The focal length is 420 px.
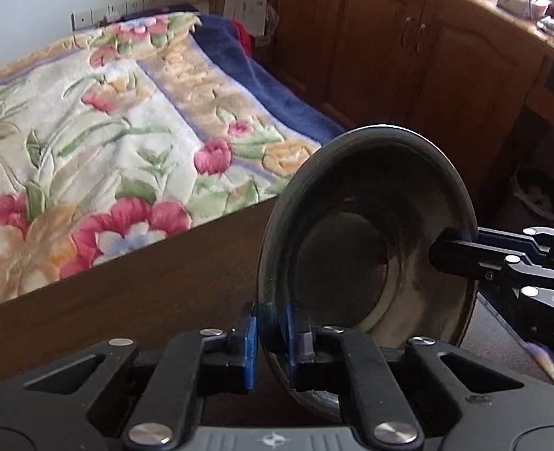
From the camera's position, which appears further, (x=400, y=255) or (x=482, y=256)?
(x=400, y=255)

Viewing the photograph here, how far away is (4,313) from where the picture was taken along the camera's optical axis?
20.2 centimetres

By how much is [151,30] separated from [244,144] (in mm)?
521

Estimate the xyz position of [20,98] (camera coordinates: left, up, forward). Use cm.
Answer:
(57.7, 28.4, 78.4)

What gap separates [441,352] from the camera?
90 mm

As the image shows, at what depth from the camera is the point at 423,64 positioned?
3.633ft

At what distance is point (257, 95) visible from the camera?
2.847 feet

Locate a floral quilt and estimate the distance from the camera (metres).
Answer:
[21, 164], 0.655 metres

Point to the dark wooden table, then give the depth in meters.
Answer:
(77, 320), 0.208 meters

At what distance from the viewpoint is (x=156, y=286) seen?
0.755ft

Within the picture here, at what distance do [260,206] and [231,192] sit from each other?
0.387 metres

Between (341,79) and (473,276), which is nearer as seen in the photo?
(473,276)

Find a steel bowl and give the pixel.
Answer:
[344,270]

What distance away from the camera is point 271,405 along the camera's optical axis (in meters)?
0.193

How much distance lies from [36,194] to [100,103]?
0.867 feet

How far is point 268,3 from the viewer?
5.138ft

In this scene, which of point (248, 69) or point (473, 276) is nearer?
point (473, 276)

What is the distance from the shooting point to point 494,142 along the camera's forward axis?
1.012 m

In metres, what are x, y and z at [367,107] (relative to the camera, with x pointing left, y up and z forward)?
(-0.309, 0.403, 1.375)

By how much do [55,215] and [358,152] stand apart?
559 mm
